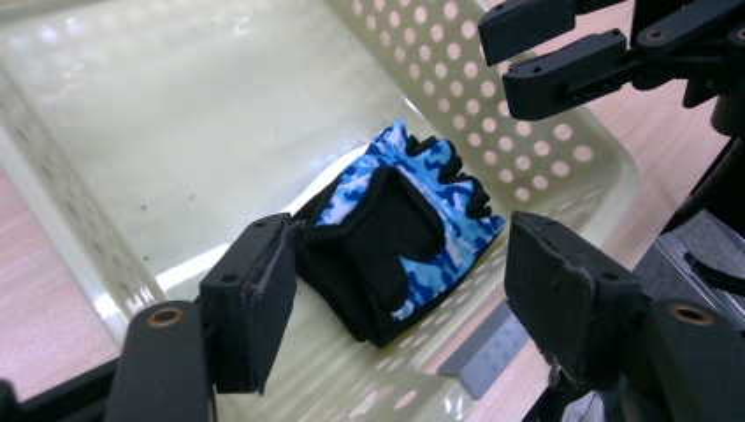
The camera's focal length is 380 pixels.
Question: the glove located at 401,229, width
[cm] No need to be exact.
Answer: 8

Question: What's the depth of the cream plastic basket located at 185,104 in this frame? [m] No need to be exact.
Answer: 0.21

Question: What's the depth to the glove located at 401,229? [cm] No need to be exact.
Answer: 19

